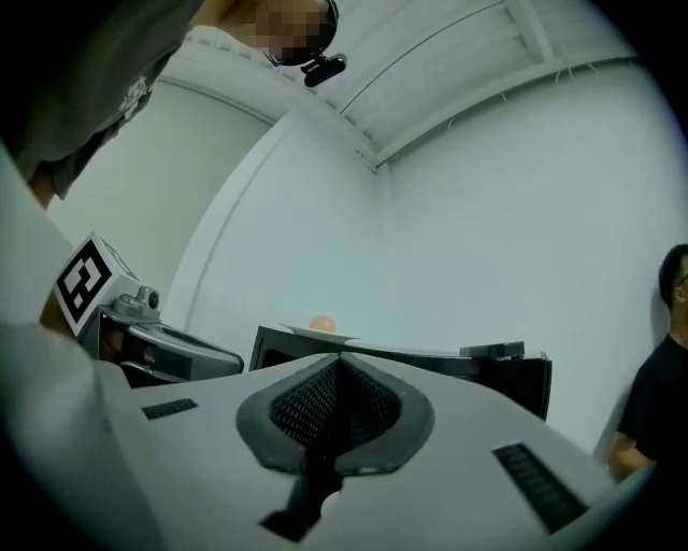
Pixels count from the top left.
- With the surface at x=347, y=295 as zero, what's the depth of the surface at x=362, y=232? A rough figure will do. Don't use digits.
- one hundred ninety-seven millimetres
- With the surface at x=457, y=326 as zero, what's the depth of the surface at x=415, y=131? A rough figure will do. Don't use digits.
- three hundred ninety-six millimetres
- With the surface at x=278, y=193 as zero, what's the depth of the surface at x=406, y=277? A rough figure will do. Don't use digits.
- one hundred seventy-three millimetres
